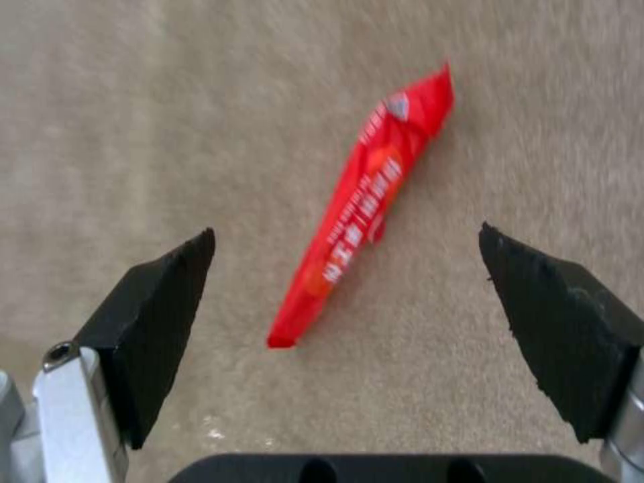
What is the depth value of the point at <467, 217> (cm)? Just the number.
25.9
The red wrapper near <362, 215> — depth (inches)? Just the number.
10.2
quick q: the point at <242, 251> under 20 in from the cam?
Yes
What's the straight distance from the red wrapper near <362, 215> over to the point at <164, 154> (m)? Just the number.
0.259
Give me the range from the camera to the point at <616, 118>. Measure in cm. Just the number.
22.9
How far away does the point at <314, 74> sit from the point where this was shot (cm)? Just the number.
32.0
